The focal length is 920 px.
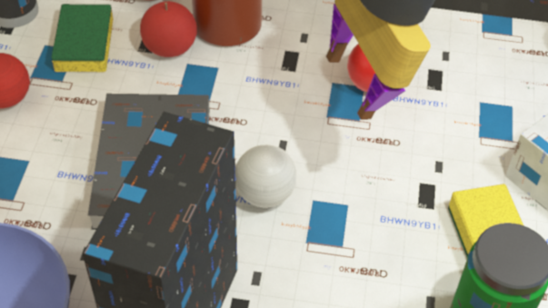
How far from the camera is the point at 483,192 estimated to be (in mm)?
968

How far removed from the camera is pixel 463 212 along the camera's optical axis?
0.95 m

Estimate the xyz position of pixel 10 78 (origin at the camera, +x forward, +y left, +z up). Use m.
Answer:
(1.031, 0.293, 0.084)

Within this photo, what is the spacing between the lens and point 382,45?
81.2 centimetres

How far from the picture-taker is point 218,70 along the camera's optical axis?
111.5cm

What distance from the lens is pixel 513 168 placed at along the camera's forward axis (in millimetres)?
1001

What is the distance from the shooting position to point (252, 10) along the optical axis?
1.10 metres

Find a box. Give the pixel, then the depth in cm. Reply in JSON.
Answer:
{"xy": [166, 254], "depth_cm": 68.7}

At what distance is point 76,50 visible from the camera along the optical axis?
109.6 centimetres

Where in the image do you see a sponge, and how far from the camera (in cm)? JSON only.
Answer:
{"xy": [83, 37], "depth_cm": 111.0}

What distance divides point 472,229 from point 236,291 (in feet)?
0.82

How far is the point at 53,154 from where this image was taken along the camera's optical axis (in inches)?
40.46

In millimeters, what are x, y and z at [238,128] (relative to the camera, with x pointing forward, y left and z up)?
(1057, 41, 29)
